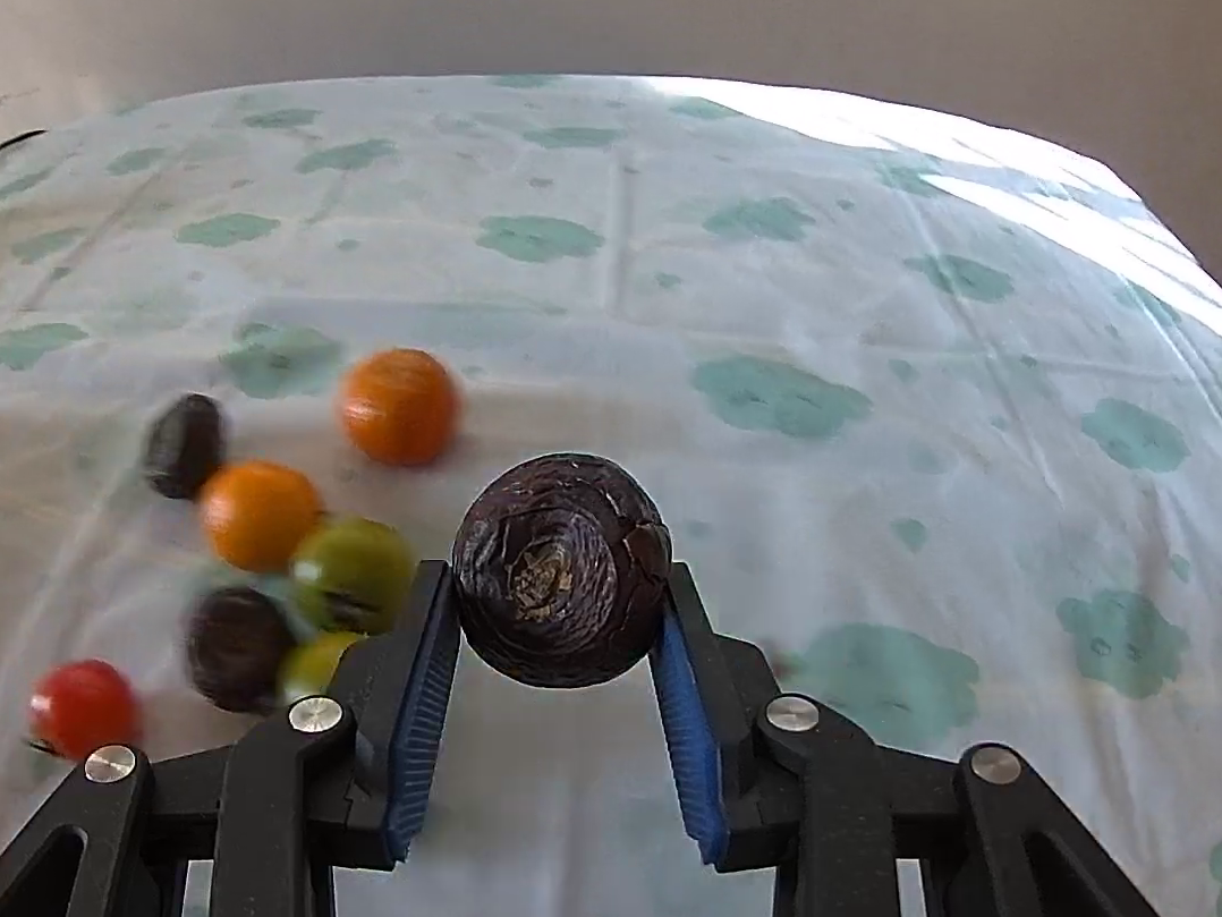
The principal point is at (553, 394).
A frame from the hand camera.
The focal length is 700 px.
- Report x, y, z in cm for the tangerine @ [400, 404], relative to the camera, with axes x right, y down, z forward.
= -4.9, 0.0, 22.5
